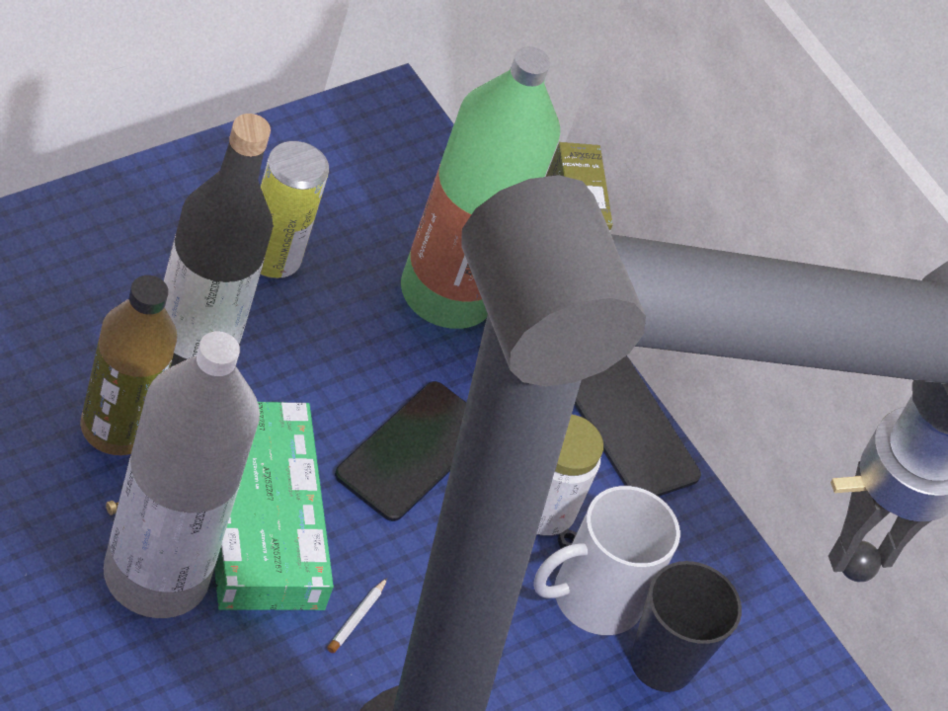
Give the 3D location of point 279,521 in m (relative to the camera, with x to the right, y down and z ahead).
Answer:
(-0.160, 0.137, 2.540)

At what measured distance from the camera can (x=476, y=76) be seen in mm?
3902

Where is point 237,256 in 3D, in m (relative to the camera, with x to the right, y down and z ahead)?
(-0.192, -0.081, 2.507)

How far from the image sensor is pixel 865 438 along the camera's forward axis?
299.3 centimetres

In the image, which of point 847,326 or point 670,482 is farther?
point 670,482

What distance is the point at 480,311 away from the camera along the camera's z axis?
108.12 inches

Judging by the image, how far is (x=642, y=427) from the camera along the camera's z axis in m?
2.73

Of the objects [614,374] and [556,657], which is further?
[614,374]

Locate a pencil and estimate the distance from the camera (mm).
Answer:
(355,617), 2537 mm

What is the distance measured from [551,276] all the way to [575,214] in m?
0.05

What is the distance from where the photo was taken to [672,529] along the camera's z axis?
2550 millimetres

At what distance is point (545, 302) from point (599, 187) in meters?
0.86

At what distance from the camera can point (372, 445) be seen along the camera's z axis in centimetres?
264.5

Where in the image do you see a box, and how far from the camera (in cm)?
(276, 520), 254.0 cm

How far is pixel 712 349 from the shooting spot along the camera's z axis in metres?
1.92

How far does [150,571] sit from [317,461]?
0.770 ft

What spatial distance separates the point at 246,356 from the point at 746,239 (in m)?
0.61

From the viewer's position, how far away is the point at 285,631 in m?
2.52
